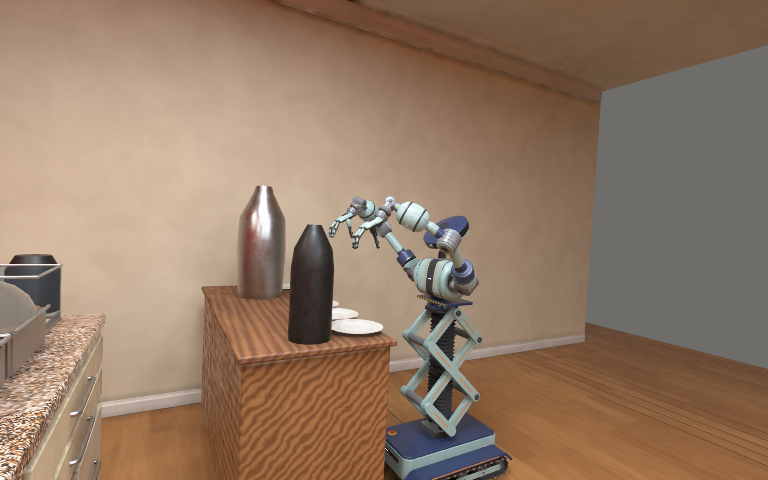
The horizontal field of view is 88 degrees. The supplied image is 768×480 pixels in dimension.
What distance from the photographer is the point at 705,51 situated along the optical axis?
3855mm

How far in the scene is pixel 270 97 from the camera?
3.08m

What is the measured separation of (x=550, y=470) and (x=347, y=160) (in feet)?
8.71

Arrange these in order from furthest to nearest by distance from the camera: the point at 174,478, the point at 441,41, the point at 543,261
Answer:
the point at 543,261
the point at 441,41
the point at 174,478

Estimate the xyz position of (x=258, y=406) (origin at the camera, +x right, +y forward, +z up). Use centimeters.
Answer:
(-46.3, 145.7, -61.4)

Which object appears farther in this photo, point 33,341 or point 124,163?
point 124,163

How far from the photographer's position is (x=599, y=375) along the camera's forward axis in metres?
3.90

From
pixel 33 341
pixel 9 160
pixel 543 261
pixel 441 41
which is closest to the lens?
pixel 33 341

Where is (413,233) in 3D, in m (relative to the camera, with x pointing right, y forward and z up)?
(0.284, 3.802, 0.063)

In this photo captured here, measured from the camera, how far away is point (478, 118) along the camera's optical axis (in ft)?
13.49

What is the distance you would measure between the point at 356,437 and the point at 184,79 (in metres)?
2.61

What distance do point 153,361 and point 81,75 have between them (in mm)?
1950

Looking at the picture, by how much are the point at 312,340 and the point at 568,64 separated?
4.25 metres

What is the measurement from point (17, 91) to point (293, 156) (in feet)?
5.57

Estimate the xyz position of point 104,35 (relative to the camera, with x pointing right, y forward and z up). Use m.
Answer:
(-1.810, 2.560, 1.324)

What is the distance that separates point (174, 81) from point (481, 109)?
2.84 metres

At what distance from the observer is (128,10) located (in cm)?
261.4

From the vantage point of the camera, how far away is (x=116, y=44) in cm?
259.3

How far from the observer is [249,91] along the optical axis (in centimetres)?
300.8

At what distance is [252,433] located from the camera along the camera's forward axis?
145.2cm

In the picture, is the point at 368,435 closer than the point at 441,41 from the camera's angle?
Yes

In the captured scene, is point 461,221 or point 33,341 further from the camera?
point 461,221

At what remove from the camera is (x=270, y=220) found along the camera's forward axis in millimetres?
2411
